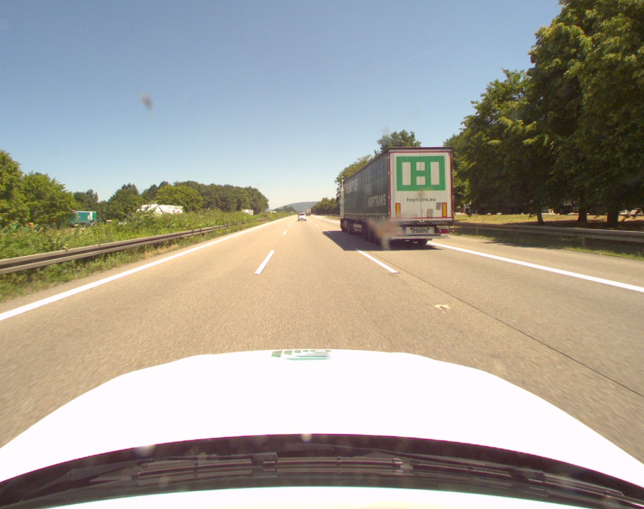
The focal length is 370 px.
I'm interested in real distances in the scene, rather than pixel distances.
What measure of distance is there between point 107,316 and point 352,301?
3937 mm

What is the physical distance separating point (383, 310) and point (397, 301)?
26.4 inches

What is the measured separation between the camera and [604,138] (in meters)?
15.2

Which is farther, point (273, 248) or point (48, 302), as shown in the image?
point (273, 248)

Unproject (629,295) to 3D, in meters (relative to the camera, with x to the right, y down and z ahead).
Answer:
(5.16, 0.64, 6.76)

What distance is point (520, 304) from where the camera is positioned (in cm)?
623

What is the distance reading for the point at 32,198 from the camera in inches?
1822

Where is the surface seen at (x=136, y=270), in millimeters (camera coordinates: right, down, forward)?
(-5326, 435, 10331)

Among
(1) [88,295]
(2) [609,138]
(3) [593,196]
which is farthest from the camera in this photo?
(3) [593,196]

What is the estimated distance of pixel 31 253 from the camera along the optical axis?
828cm

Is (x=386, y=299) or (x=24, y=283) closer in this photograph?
(x=386, y=299)

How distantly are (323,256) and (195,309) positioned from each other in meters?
7.58

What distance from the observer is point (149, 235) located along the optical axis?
15645 millimetres

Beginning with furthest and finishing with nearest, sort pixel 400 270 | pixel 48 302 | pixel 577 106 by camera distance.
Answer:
pixel 577 106
pixel 400 270
pixel 48 302

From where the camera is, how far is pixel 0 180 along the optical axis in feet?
110

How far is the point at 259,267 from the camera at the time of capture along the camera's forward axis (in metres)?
10.6

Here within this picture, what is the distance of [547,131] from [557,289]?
688 inches

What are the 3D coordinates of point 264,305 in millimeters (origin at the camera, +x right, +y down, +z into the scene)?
(-980, 819, 6240)

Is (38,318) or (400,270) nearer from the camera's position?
(38,318)

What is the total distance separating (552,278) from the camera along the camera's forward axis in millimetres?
8482

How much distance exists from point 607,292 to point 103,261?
40.0 ft

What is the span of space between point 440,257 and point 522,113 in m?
15.4

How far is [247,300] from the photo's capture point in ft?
21.7
